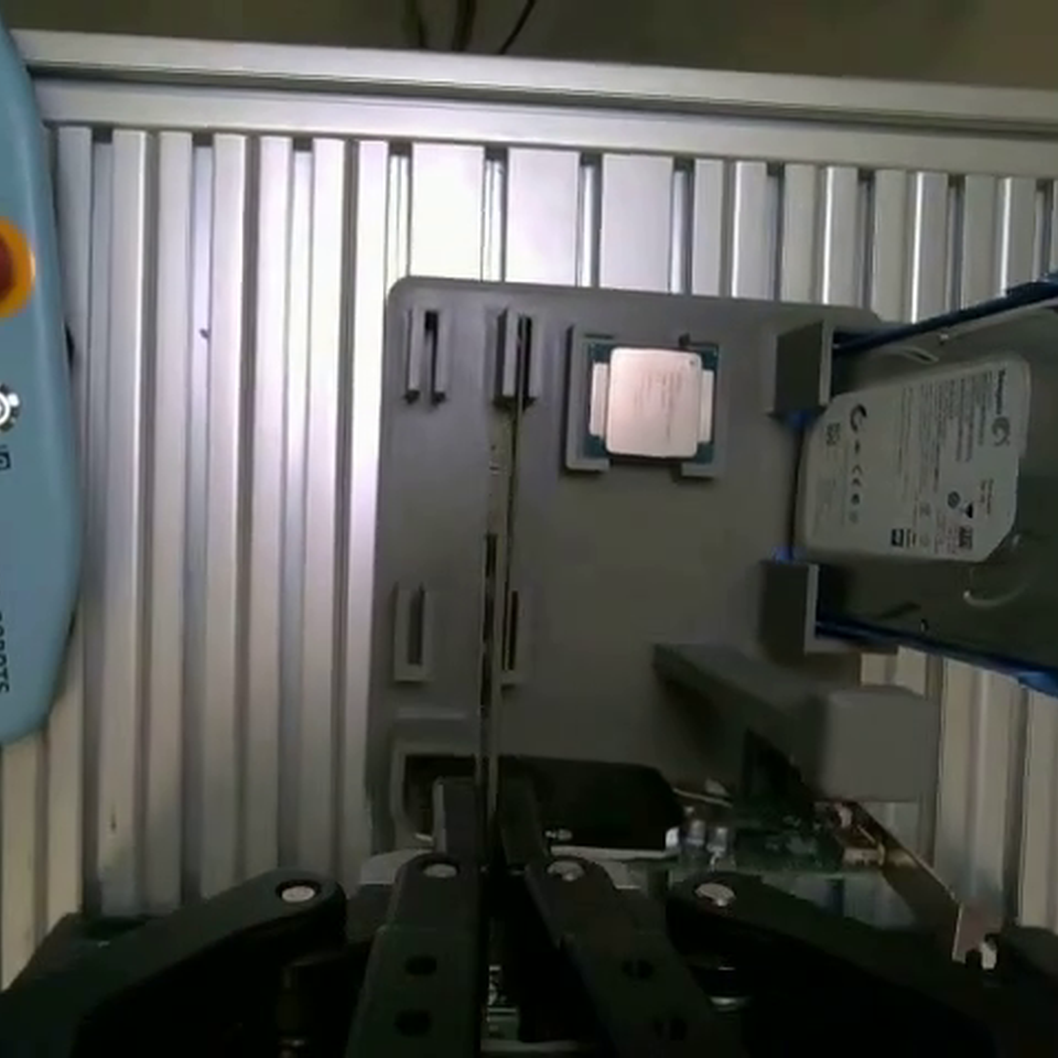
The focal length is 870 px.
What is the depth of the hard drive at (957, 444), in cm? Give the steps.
True span: about 9.9 cm
Endpoints: (956, 330), (959, 651)
Span in the image = sqrt((959 - 956)^2 + (651 - 330)^2) = 321 px
Distance = focal length * true span / span in the image = 870 * 9.9 / 321 = 26.8 cm
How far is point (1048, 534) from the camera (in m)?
0.230
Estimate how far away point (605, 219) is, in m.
0.360
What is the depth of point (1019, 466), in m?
0.240
